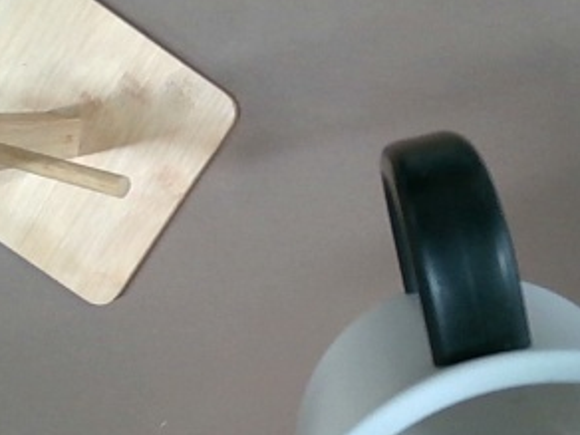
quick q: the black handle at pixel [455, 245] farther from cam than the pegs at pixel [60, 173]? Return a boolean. False
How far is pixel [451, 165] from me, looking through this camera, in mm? 120 mm
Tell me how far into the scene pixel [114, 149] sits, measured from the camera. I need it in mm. 490 mm
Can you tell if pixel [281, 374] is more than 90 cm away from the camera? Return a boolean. False
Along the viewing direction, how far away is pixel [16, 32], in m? 0.486 m
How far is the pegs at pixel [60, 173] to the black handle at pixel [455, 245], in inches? 10.4 in
